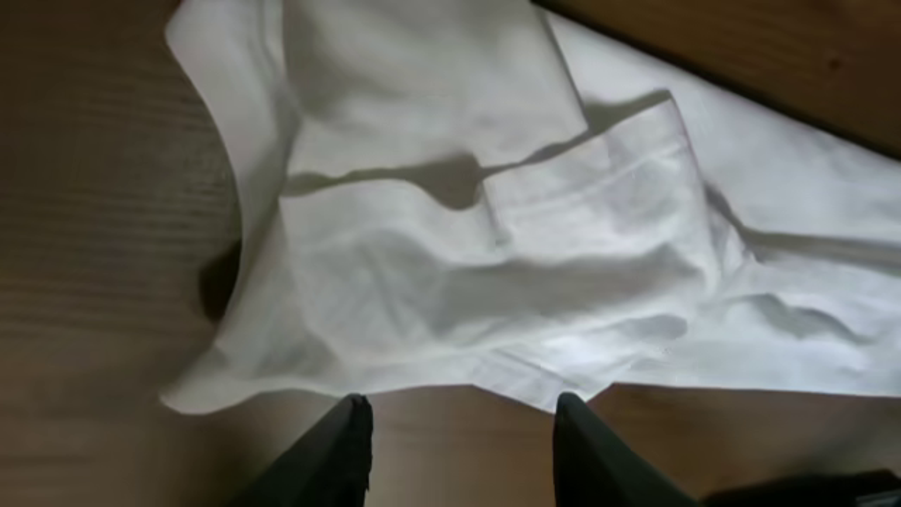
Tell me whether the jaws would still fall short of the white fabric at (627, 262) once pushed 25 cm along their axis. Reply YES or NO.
NO.
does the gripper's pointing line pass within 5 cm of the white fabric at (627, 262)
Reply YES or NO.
NO.
